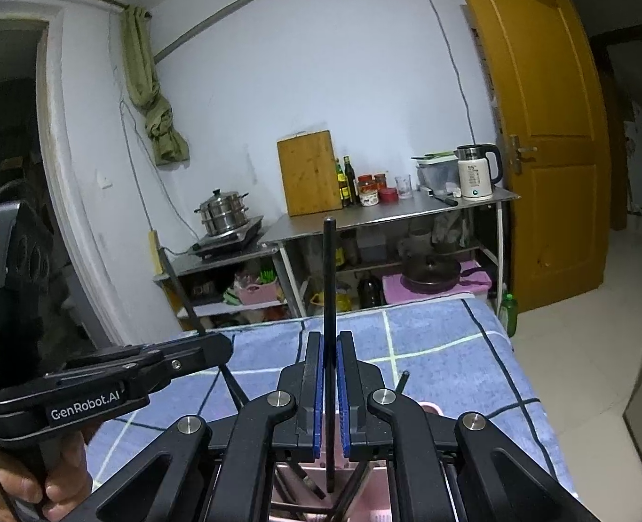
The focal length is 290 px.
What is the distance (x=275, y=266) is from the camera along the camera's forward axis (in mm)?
1302

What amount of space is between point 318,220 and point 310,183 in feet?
0.861

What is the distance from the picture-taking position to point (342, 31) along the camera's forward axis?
1253 millimetres

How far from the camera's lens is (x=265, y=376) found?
1.578 feet

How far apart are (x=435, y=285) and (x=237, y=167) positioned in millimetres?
1274

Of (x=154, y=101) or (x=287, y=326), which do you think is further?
(x=154, y=101)

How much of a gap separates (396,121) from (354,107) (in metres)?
0.239

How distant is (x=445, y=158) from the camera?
4.043 ft

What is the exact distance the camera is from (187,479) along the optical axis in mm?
46

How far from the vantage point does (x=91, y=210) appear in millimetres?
1012

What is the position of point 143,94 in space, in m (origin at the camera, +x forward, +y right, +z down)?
(1.232, -1.023, -0.967)

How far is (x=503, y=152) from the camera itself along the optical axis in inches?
44.12

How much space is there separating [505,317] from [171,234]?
1892 millimetres

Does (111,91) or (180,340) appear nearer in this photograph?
(180,340)

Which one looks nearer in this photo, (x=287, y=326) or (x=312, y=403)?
(x=312, y=403)

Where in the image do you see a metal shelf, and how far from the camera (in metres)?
(399,207), 1.294 metres

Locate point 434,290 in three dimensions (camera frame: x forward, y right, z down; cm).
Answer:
(127.2, 52.6, 13.3)

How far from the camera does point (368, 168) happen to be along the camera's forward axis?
60.45 inches
